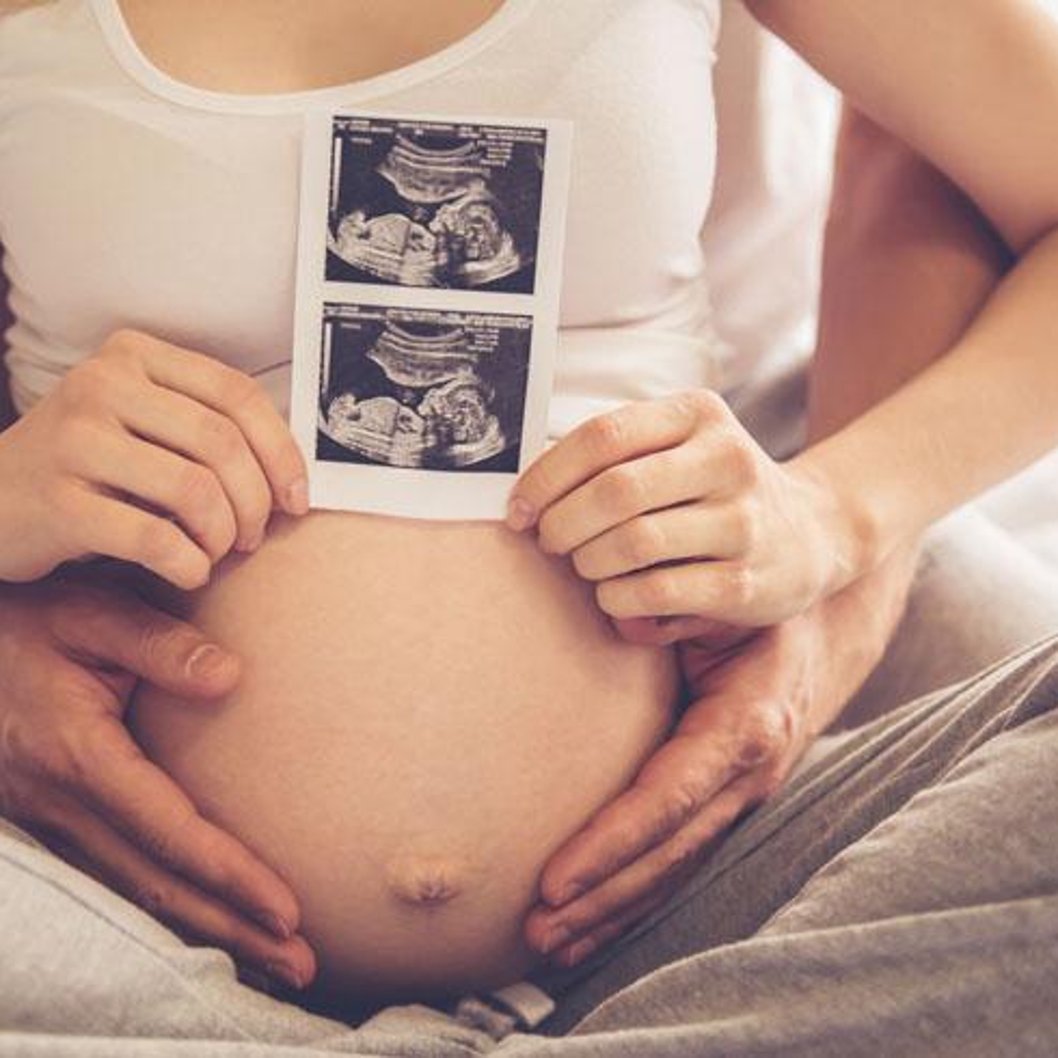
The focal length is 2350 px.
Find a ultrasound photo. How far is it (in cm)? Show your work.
Location: (435, 204)
Edges: (329, 199), (538, 208)
Span in pixels = sqrt((538 - 329)**2 + (208 - 199)**2) = 209 px
Actual span ~ 9.2 cm
Depth = focal length * actual span / span in pixels = 2350 * 9.2 / 209 = 103.4 cm
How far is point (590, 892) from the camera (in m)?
1.07
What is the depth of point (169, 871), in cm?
108.0
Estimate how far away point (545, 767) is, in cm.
107.2
